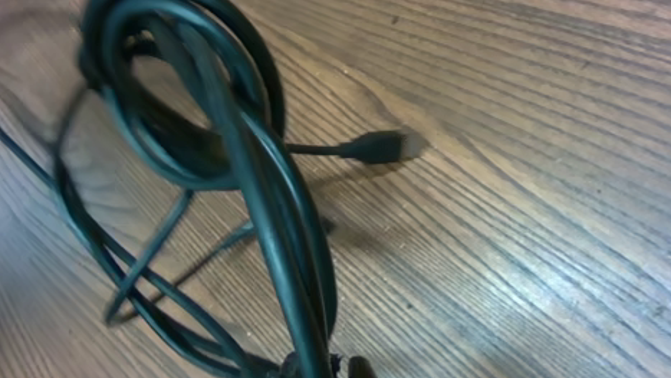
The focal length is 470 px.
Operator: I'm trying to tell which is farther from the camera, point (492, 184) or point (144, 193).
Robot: point (144, 193)
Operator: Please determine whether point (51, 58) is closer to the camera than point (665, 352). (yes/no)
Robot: no
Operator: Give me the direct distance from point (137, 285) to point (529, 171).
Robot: about 25.0 centimeters
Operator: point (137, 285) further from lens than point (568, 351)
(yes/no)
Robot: yes
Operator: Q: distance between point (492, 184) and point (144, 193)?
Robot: about 23.3 centimeters
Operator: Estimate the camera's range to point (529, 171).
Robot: about 23.0 centimeters
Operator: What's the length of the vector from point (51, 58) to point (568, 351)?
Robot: about 46.4 centimeters
